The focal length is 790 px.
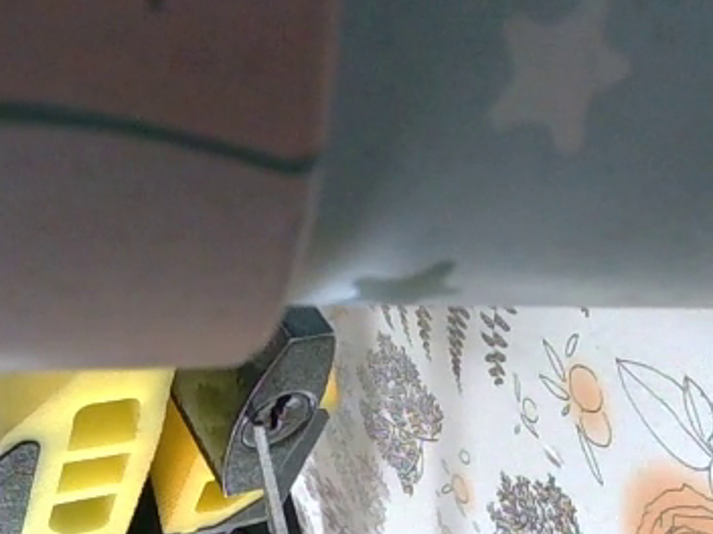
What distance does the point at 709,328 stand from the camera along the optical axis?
13.0cm

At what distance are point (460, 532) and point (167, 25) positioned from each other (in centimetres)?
22.3

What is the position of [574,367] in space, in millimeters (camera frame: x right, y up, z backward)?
(45, -21, -167)

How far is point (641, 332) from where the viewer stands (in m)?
0.145

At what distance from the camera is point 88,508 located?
128 mm

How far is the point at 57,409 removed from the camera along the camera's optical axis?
0.107 m

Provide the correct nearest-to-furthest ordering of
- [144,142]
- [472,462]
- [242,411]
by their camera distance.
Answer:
1. [144,142]
2. [242,411]
3. [472,462]

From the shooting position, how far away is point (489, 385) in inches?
8.01

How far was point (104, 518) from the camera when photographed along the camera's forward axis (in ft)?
0.422

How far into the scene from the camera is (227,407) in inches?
4.42

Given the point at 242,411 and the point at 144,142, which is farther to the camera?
the point at 242,411

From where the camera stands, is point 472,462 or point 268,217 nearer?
point 268,217

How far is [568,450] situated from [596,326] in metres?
0.033

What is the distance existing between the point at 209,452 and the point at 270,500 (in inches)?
0.51

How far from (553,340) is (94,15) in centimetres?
14.6

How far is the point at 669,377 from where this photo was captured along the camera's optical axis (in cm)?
14.1

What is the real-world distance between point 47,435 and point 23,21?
8.3 cm

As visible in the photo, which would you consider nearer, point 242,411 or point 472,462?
point 242,411

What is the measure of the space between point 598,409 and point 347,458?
192 mm

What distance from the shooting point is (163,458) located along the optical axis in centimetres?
13.6

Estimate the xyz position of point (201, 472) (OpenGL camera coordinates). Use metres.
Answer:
(-0.027, -0.035, -0.132)

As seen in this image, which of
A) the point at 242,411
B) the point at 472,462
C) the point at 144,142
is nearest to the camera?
the point at 144,142

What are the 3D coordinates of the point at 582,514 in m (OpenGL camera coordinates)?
(0.050, -0.055, -0.174)
